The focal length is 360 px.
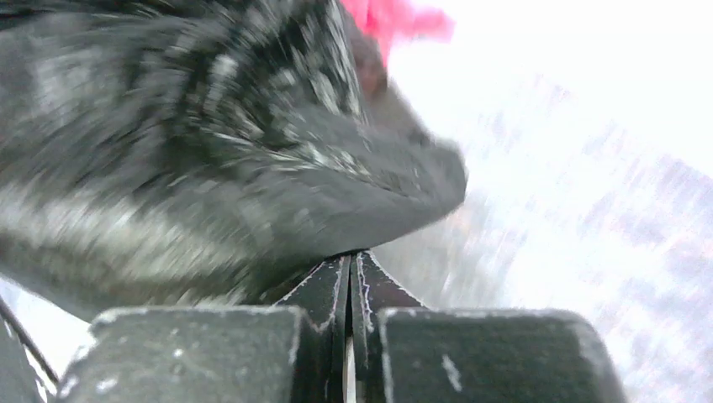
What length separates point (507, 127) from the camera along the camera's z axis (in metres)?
0.507

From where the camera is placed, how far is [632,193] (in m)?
0.472

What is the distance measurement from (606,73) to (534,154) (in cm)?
16.8

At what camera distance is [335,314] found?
0.074m

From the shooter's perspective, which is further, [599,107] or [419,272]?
[599,107]

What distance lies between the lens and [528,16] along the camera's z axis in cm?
53.6

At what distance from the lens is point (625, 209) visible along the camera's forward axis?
461 millimetres

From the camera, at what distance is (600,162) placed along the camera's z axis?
0.490 m

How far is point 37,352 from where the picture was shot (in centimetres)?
36.1

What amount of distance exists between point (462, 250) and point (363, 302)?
1.209 feet

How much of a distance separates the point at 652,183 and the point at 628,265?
5.26 inches

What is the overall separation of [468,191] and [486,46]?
266 millimetres

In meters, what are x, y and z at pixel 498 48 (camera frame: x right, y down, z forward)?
(0.227, -0.245, 0.573)

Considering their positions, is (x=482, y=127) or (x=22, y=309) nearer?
(x=22, y=309)

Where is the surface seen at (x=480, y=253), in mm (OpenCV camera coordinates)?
(148, 60, 427)

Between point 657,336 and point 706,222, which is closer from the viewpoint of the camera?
point 657,336

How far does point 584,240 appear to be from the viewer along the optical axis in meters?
0.441
